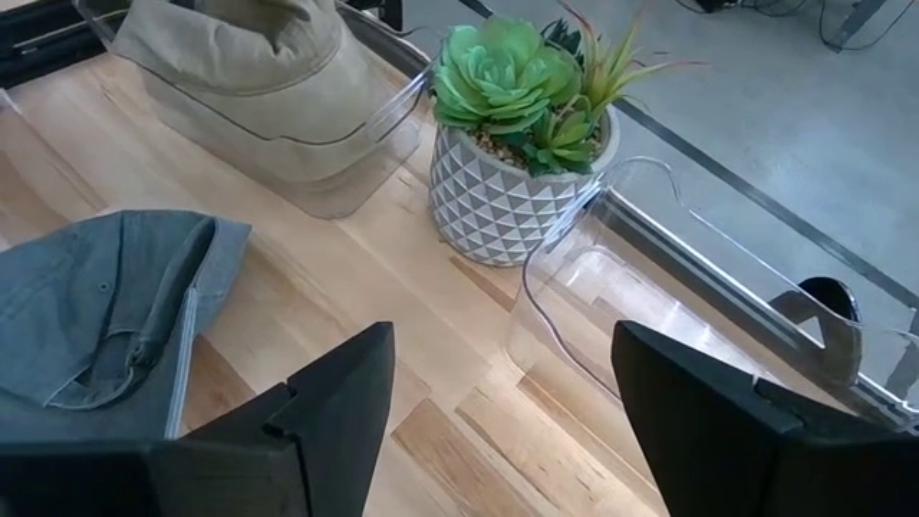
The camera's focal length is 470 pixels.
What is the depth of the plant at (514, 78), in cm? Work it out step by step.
Real span ~ 9.2 cm
Opposite edges: (440, 64), (578, 91)
Apparent span = sqrt((578 - 440)**2 + (91 - 64)**2) = 141 px
Depth = focal length * real span / apparent span = 470 * 9.2 / 141 = 30.7 cm
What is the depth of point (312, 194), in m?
0.416
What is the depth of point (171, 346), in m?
0.281
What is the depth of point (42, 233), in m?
0.368
